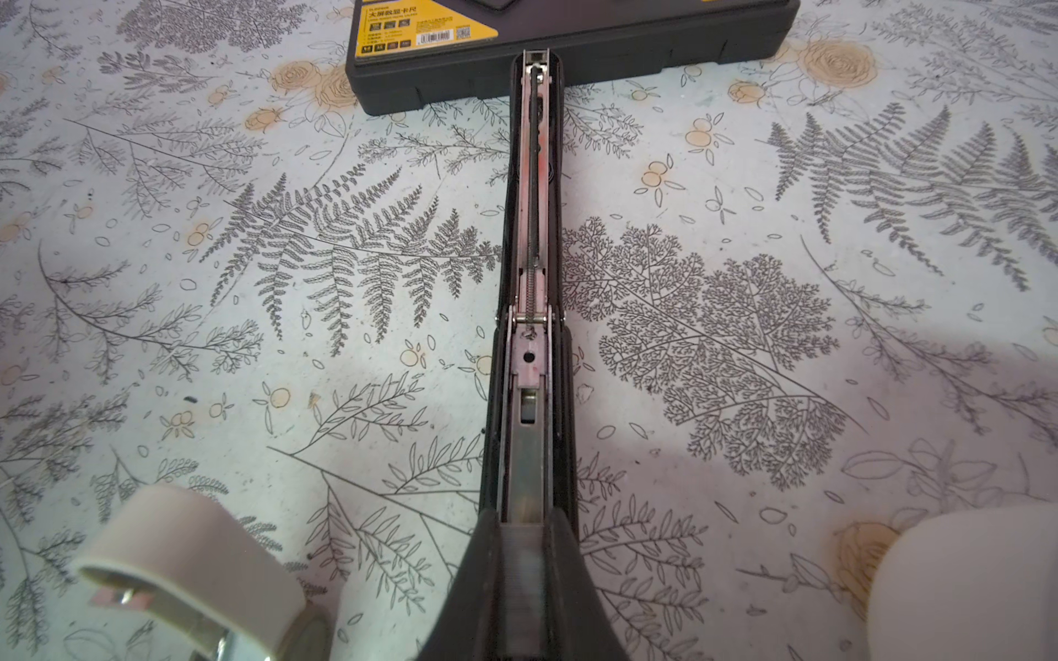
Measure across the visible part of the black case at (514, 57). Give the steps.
Physical span ≈ 23.7 cm
Edge pixels: (347, 57), (766, 57)
Span in the image = 766 - 347 = 419 px
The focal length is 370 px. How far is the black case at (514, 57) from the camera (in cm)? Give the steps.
Distance = focal length * physical span / span in the image = 370 * 23.7 / 419 = 20.9 cm
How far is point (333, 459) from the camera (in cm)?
14.5
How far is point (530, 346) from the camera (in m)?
0.128
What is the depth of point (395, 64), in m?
0.202
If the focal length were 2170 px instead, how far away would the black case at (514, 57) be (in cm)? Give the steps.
Distance = focal length * physical span / span in the image = 2170 * 23.7 / 419 = 122.7 cm
